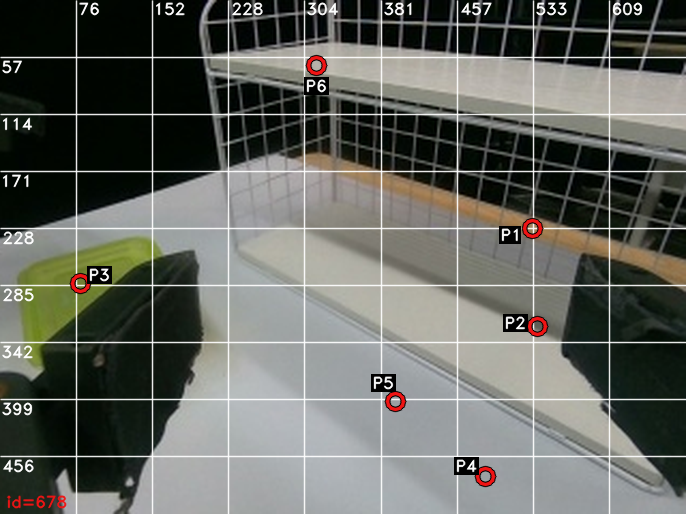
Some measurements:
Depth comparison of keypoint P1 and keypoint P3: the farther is keypoint P1.
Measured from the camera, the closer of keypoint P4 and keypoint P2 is keypoint P4.
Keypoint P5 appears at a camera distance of 13 in.
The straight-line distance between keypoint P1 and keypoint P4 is 13 in.
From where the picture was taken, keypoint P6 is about 15 in away.
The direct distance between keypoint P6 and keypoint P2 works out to 11 in.
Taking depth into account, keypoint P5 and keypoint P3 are 11 in apart.
